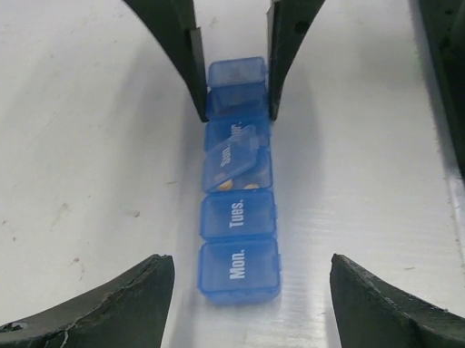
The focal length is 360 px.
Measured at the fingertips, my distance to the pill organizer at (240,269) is 2 cm.
